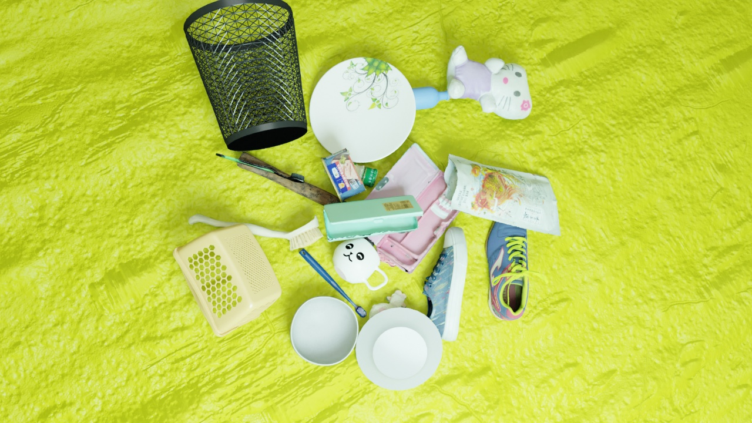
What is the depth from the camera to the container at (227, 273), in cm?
103.0
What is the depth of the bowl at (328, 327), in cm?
106.0
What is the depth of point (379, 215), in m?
1.006
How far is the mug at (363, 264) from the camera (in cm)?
107.7
